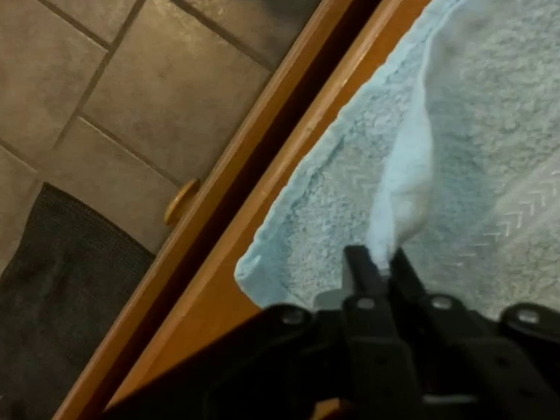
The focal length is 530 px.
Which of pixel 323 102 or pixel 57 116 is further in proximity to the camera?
pixel 57 116

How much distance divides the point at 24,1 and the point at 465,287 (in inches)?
51.44

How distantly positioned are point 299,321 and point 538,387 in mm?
50

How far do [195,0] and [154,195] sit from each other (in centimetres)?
44.3

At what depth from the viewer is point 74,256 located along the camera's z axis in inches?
51.04

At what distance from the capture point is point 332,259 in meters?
0.210

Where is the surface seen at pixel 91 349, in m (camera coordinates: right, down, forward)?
(-0.474, 0.351, 1.318)

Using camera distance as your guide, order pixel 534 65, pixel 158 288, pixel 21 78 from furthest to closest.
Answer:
pixel 21 78 → pixel 158 288 → pixel 534 65

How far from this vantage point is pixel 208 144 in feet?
3.924

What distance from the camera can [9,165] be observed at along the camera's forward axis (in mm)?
1294

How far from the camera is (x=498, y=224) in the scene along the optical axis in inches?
7.79

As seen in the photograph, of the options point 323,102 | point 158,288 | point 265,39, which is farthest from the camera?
point 265,39

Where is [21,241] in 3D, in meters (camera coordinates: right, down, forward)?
(-0.647, 0.078, 1.318)

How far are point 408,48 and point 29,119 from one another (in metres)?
1.258

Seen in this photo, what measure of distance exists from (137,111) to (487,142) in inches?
43.90

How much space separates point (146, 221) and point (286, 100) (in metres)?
0.966

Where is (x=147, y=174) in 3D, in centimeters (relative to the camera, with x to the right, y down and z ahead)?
(-31.0, -8.3, 123.0)

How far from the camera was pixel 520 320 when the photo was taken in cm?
11.9

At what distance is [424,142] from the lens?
6.62 inches

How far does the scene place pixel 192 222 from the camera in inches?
14.12

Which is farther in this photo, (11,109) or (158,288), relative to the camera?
(11,109)

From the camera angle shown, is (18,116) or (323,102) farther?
(18,116)

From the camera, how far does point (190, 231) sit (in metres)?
0.359
